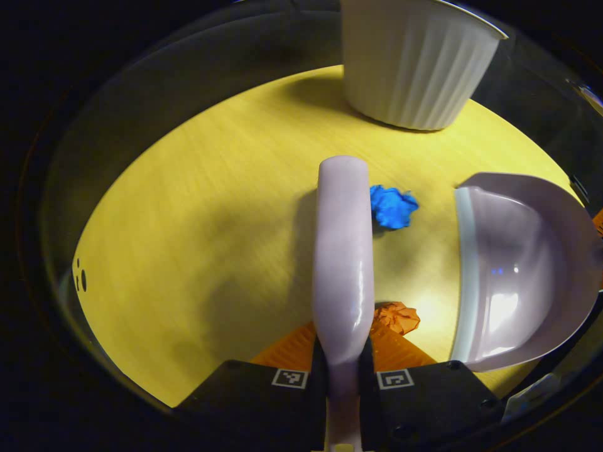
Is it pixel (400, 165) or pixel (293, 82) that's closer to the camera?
The nearer to the camera, of pixel (400, 165) and pixel (293, 82), is pixel (400, 165).

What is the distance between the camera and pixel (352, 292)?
Pixel (352, 292) lies at roughly 3.9 inches from the camera.

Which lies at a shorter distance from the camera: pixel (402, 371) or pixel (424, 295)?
Weighing pixel (402, 371) against pixel (424, 295) for camera distance, the nearer is pixel (402, 371).

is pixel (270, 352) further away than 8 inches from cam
No

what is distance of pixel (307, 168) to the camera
From the viewpoint of this photo, pixel (307, 168) is 7.5 inches away.

